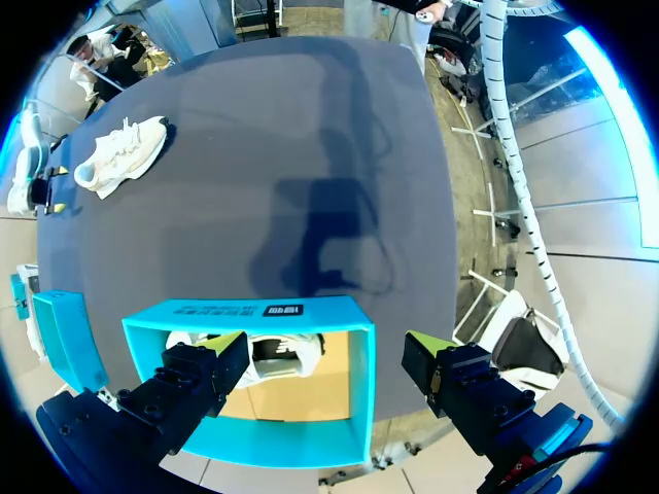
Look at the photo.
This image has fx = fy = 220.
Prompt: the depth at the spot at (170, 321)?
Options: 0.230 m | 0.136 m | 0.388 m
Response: 0.230 m

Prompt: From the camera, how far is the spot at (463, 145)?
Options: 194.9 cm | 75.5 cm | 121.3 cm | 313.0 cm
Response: 121.3 cm

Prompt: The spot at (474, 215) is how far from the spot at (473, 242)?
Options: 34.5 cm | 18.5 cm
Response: 18.5 cm

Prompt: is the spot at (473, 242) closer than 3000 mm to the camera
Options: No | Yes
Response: Yes

